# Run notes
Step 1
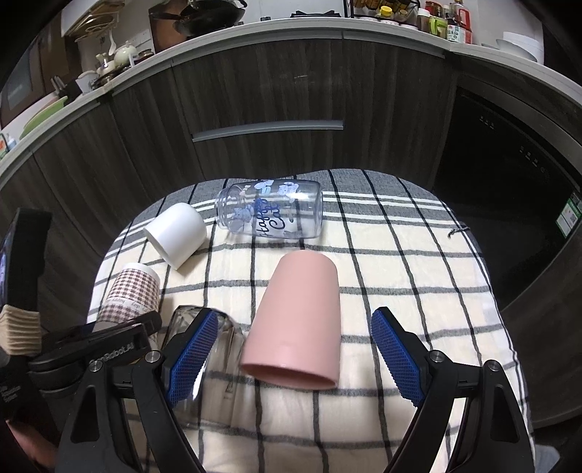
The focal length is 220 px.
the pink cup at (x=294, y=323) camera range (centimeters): 14.2
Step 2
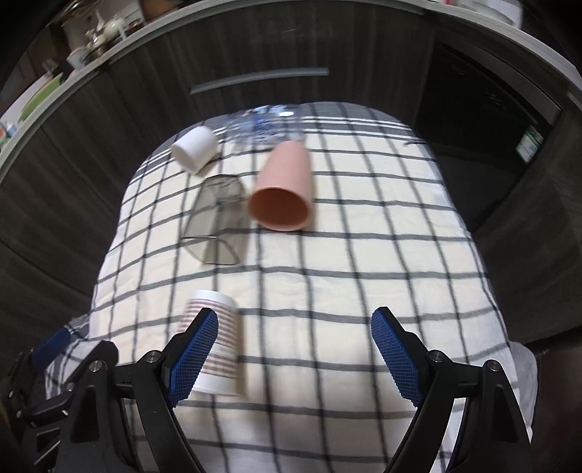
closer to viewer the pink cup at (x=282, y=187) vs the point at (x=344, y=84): pink cup at (x=282, y=187)
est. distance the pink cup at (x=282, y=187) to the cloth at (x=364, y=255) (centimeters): 12.2
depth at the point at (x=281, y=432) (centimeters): 17.2
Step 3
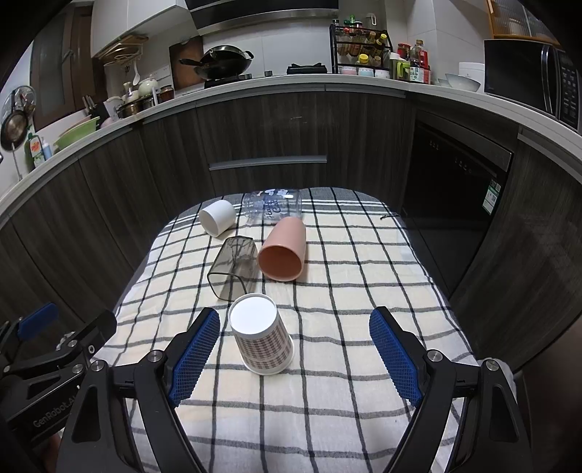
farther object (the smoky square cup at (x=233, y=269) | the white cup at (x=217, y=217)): white cup
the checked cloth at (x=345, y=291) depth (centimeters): 34.8
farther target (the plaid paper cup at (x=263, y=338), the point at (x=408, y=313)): point at (x=408, y=313)
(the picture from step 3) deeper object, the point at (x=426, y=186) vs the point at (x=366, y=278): point at (x=426, y=186)
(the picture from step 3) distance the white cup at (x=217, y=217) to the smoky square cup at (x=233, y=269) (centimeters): 17.8
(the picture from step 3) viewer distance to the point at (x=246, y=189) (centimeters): 112.5
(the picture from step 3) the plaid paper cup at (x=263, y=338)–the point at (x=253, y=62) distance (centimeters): 160.3
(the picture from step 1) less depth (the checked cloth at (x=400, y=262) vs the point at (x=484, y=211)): checked cloth at (x=400, y=262)
